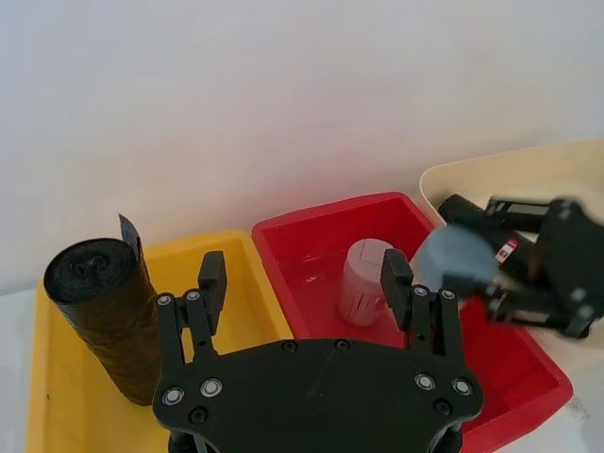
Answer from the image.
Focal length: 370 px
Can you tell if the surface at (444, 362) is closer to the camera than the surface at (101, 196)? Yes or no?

yes

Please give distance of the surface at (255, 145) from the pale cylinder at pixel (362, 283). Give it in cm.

17.5 centimetres

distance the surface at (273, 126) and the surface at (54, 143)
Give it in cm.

19.2 centimetres

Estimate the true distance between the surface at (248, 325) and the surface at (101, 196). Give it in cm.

19.1 centimetres

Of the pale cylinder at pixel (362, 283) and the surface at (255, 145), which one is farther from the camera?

the surface at (255, 145)

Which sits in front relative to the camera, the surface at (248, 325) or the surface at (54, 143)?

the surface at (54, 143)

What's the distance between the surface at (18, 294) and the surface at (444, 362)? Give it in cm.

44.5 centimetres

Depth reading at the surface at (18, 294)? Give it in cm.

39.1 centimetres

